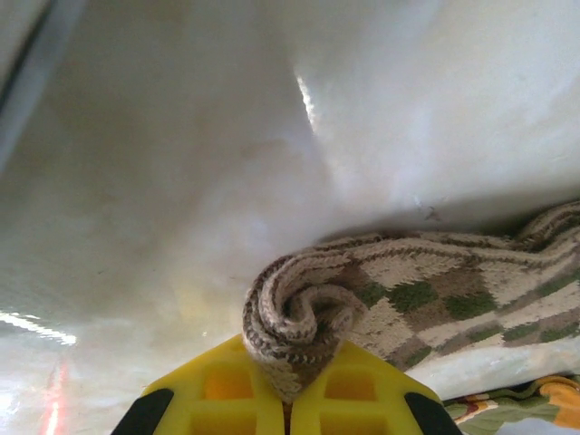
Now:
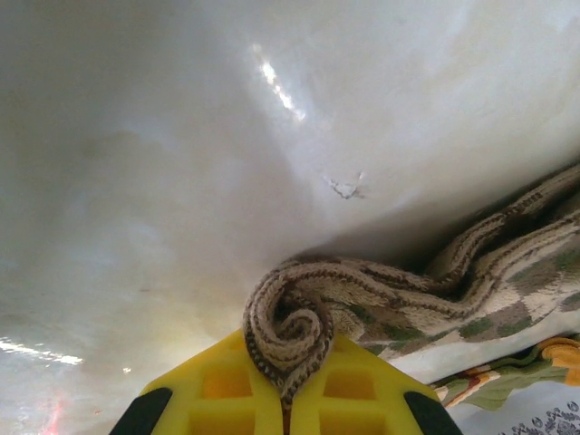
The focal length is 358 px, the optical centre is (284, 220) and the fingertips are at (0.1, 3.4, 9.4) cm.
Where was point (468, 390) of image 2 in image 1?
[465, 416]
